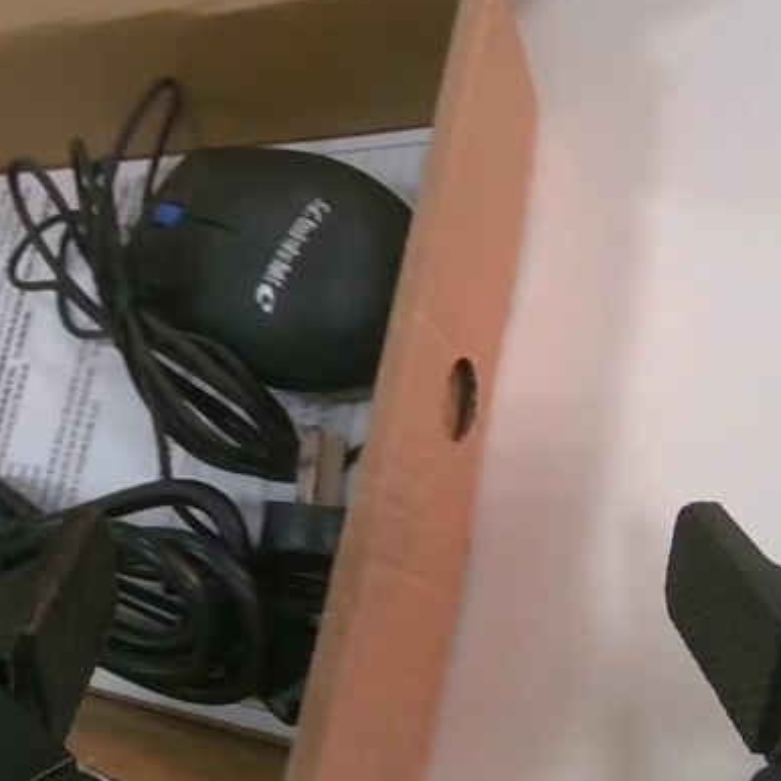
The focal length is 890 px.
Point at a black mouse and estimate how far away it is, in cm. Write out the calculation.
Location: (270, 239)
Edges: (241, 361), (289, 150)
Span in pixels = √((289 − 241)² + (361 − 150)²) = 216 px
Physical span ≈ 5.6 cm
Depth = focal length × physical span ÷ span in pixels = 890 × 5.6 ÷ 216 = 23.1 cm
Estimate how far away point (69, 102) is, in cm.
27.3
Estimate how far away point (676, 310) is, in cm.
20.2
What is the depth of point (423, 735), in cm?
20.0
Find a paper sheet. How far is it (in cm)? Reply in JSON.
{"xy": [13, 403], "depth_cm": 28.9}
